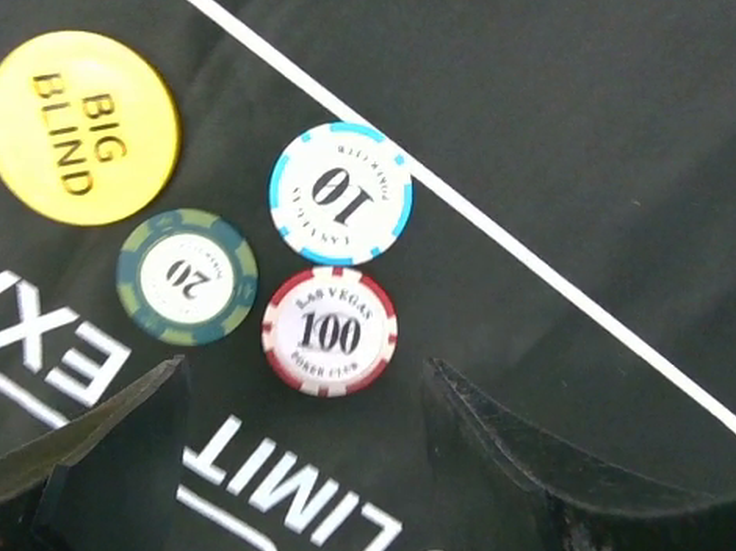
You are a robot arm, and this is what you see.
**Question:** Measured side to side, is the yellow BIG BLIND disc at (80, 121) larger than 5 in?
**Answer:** no

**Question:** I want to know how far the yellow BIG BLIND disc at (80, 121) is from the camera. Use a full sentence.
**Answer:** Relative to the camera, the yellow BIG BLIND disc at (80, 121) sits at a depth of 16.4 cm.

